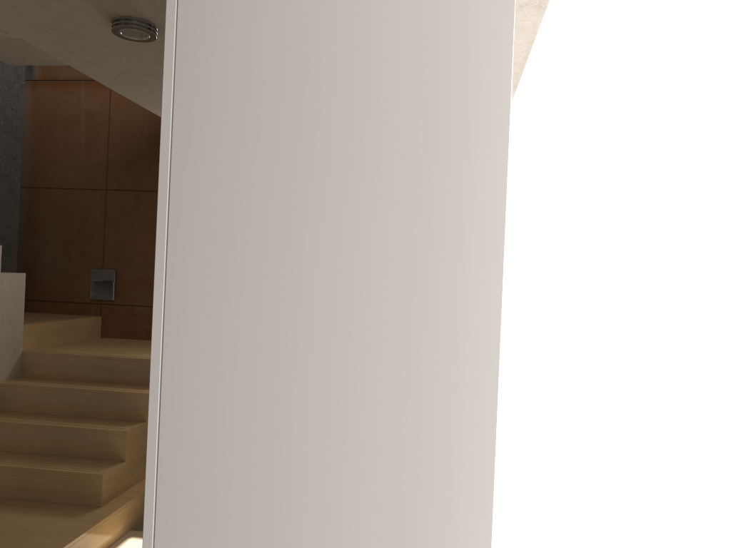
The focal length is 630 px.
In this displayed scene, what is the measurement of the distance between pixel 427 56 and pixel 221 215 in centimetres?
44

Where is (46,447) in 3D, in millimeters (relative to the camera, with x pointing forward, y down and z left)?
(3820, 1049, 1928)

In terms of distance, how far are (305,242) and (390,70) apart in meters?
0.32

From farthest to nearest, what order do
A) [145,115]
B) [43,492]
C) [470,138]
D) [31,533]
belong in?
1. [145,115]
2. [43,492]
3. [31,533]
4. [470,138]

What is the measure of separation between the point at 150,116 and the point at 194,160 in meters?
4.64

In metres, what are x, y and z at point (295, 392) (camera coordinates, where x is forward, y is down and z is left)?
(1.08, 0.20, 0.12)

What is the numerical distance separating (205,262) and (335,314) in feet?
0.81

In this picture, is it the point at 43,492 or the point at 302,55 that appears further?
the point at 43,492

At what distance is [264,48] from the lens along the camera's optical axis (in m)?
1.09

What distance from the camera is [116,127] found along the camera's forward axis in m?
5.37

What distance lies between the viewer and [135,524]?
3.70 m

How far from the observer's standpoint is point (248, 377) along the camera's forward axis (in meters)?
1.09

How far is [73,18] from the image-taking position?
2.52 metres

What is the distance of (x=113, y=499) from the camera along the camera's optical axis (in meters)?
3.63

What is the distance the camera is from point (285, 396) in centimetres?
108

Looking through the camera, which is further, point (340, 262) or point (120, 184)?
point (120, 184)

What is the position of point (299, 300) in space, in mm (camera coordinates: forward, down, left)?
(1076, 44, 112)

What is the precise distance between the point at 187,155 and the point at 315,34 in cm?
30

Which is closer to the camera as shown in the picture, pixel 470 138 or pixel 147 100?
pixel 470 138

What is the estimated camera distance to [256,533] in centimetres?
108

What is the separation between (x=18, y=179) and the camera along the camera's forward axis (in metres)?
5.46

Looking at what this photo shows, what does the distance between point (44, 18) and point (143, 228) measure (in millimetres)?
2931

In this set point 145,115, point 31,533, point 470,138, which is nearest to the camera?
point 470,138
